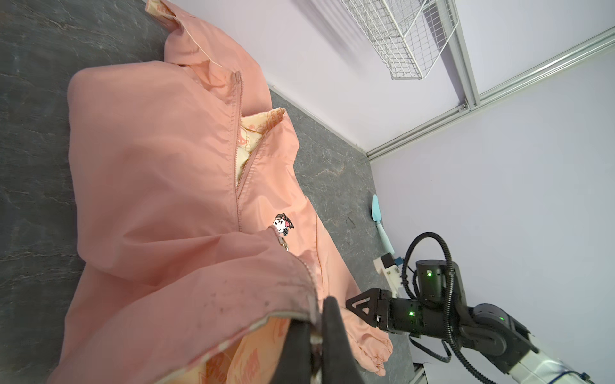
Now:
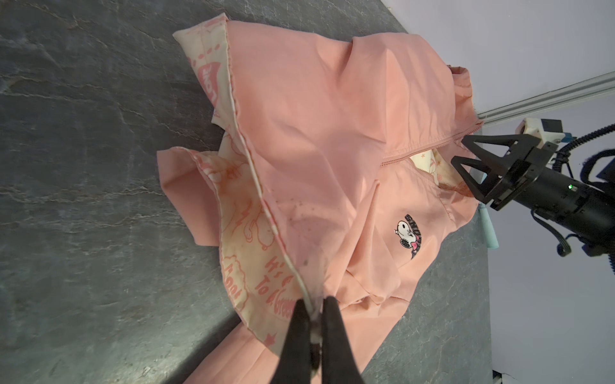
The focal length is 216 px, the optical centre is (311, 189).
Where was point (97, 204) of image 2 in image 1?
out of view
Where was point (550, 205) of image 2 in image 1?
moved
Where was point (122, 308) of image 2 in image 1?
out of view
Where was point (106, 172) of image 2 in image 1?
out of view
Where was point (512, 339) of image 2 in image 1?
hidden
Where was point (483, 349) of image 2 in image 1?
[399, 344]
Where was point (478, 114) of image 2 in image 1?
[366, 153]
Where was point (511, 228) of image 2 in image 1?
[403, 236]
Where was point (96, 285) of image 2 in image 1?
out of view
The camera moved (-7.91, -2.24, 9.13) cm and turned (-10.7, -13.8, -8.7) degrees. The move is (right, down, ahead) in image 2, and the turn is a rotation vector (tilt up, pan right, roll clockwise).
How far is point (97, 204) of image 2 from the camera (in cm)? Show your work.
Same point in image 1: out of view, so can't triangulate
Depth by eye ~ 14.9 cm
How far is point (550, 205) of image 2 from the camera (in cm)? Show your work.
Same point in image 1: it moved, so can't triangulate
Depth by eye ~ 27.4 cm
